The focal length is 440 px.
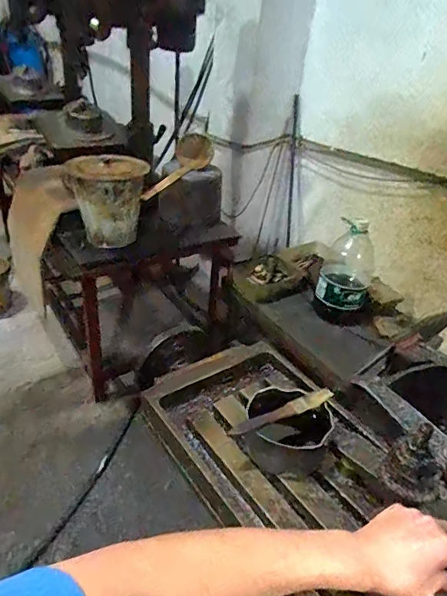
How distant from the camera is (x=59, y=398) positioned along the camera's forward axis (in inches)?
71.64

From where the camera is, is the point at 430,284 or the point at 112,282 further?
the point at 112,282

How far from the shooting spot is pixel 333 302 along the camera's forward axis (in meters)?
1.533

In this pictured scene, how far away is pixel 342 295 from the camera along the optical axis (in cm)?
152.4

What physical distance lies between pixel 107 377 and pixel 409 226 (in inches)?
53.58

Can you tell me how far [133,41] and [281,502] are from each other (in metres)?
1.680

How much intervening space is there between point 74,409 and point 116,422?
0.179m

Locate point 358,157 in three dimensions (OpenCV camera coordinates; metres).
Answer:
(0.597, -0.625, 1.936)

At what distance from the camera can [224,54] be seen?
202.6cm

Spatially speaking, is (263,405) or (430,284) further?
(430,284)

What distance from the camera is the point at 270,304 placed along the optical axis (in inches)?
65.72

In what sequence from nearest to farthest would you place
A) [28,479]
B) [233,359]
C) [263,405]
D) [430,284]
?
[263,405], [233,359], [28,479], [430,284]

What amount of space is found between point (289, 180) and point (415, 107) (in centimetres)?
66.0

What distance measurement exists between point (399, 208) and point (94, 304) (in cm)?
142.9

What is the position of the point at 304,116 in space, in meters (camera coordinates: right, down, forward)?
(0.376, -0.844, 2.030)

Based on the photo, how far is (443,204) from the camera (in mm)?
1594

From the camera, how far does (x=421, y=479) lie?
0.469 metres

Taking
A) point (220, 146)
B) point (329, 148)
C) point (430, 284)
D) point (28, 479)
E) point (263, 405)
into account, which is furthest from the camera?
point (220, 146)

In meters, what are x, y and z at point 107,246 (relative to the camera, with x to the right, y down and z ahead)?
(-0.383, -0.168, 1.436)

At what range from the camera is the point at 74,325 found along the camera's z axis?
2173 mm

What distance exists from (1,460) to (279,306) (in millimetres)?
1119

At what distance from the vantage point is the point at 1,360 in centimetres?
189.4

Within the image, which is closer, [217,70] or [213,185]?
[213,185]
